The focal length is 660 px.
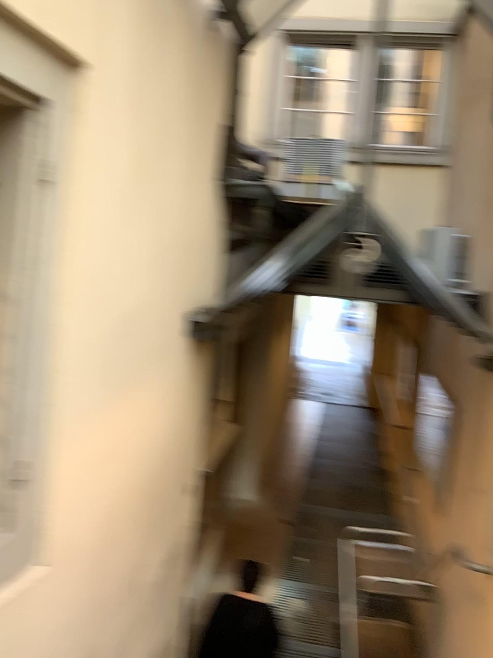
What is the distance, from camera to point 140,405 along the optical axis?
10.7 ft

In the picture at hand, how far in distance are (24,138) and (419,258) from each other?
3112 millimetres

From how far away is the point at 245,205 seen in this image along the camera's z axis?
4.44 m

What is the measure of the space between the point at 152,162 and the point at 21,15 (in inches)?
50.5

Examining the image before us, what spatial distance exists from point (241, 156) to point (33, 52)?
7.87ft

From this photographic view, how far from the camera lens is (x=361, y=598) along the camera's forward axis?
14.8 ft

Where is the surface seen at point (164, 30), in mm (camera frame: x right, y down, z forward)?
(-373, -1367, 2952)

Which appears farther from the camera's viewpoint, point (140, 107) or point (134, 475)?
point (134, 475)

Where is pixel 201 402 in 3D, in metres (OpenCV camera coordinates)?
(-0.31, 0.50, 4.53)

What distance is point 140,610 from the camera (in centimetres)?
363

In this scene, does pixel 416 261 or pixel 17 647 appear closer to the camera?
pixel 17 647

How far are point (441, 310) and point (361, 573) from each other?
189 cm

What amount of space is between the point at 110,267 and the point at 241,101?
203 cm

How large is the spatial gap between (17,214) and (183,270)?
1.73 meters

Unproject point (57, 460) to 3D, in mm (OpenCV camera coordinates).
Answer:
(-692, 481, 2423)

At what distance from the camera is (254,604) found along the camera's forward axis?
13.7ft

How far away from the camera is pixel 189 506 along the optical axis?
4.33 m

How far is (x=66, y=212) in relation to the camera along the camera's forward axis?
223 cm

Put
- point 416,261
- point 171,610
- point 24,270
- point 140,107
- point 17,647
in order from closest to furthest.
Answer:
1. point 24,270
2. point 17,647
3. point 140,107
4. point 171,610
5. point 416,261

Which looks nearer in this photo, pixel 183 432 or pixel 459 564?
pixel 459 564

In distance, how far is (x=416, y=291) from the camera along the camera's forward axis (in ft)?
14.5

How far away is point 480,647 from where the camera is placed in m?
3.31

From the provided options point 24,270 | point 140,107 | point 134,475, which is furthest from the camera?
point 134,475
